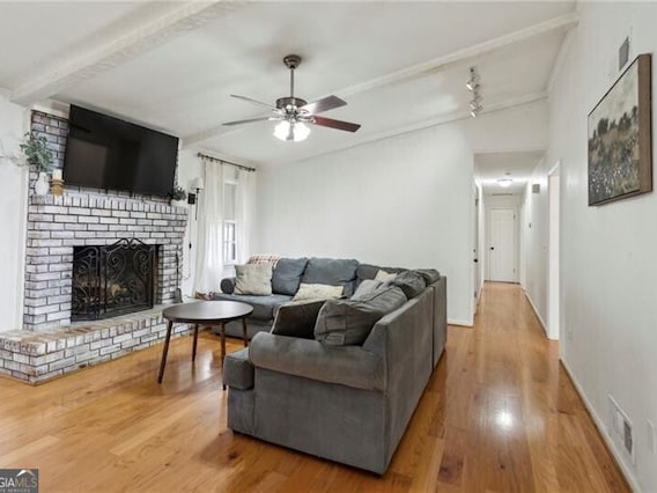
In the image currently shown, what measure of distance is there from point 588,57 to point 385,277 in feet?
8.73

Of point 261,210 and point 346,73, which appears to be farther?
point 261,210

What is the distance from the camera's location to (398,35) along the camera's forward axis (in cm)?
297

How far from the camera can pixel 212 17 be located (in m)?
2.37

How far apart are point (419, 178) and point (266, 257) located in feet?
8.24

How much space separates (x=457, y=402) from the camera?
8.90 ft

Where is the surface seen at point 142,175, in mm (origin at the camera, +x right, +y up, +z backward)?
(-2134, 819, -4269)

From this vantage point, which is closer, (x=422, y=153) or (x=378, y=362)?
(x=378, y=362)

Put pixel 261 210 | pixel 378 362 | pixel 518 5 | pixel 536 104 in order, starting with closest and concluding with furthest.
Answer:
1. pixel 378 362
2. pixel 518 5
3. pixel 536 104
4. pixel 261 210

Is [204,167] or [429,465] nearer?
[429,465]

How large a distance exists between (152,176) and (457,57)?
3.55m

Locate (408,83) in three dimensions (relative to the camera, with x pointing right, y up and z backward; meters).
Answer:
(0.87, 1.75, -3.93)

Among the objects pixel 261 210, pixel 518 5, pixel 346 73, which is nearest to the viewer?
pixel 518 5

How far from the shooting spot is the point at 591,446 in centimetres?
213

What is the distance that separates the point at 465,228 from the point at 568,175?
1706mm

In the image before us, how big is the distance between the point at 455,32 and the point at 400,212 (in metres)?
2.72

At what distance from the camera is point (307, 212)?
615 cm

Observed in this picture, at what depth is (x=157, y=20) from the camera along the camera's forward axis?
246 centimetres

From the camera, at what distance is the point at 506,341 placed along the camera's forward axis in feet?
14.0

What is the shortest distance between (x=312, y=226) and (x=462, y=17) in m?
3.81

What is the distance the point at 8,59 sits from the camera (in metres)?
2.83

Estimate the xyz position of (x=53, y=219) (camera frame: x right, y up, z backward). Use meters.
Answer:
(-2.54, 0.25, -3.46)

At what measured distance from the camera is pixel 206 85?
348 centimetres
